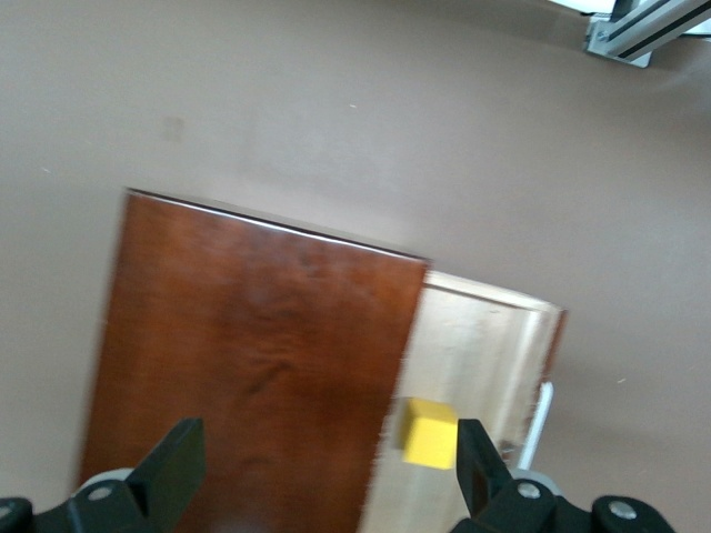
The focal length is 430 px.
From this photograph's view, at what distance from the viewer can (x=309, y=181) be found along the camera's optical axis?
1.827 ft

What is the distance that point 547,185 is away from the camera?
0.57m

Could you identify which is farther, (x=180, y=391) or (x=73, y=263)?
(x=73, y=263)

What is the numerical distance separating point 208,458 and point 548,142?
54.1 centimetres

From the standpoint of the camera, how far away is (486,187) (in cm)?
56.8

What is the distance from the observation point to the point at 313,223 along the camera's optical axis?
0.56m

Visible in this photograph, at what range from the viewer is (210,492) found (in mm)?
379

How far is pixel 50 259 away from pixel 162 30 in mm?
324

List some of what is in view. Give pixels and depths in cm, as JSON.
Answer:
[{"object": "drawer", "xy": [472, 344], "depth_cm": 47.0}]

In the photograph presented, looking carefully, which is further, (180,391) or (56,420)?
(56,420)

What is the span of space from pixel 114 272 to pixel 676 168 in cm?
68.2

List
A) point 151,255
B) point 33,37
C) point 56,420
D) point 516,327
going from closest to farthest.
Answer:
point 151,255 < point 516,327 < point 33,37 < point 56,420

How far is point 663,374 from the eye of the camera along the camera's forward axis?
610 millimetres

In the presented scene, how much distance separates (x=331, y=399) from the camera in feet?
1.23

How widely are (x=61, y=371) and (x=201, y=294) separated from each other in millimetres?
361

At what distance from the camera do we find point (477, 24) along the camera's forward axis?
1.776 feet

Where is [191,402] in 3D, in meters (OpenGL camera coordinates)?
(-0.144, -0.113, -0.369)

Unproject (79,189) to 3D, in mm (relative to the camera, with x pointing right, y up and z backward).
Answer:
(-356, 105, -544)
